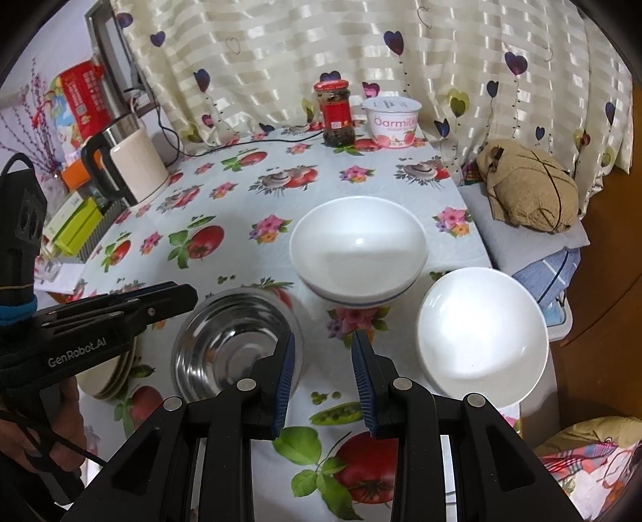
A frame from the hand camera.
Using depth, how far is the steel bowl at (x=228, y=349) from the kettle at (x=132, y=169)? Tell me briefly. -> Somewhere around 50.1cm.
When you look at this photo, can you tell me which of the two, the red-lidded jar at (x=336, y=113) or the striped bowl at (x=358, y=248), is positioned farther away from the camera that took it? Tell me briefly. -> Looks like the red-lidded jar.
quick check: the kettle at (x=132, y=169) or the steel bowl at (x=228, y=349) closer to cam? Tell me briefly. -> Should be the steel bowl.
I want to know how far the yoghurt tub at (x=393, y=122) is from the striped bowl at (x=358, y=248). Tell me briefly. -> Looks like 29.4cm.
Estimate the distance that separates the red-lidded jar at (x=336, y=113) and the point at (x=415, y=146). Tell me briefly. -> They're about 16.6cm apart.
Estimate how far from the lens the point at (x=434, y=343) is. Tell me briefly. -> 16.8cm or so.
